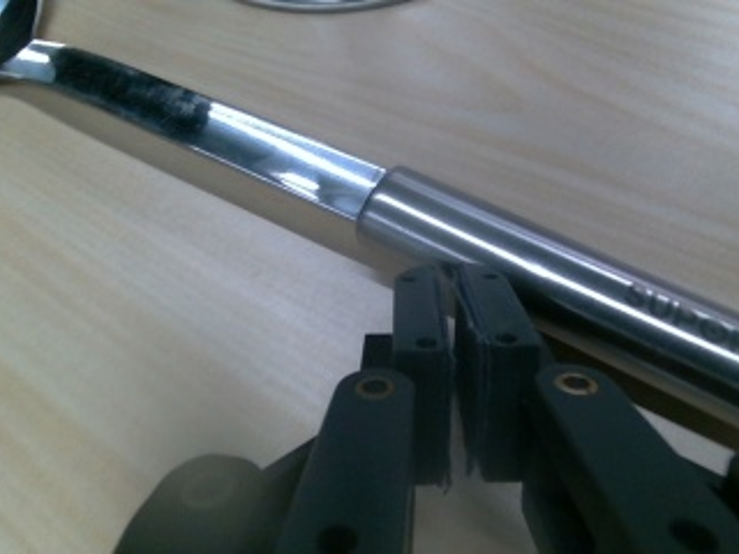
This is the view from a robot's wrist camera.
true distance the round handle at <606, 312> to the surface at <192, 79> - 14.3 centimetres
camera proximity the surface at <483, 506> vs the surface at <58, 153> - The surface at <483, 506>
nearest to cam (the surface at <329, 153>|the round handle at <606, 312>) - The round handle at <606, 312>
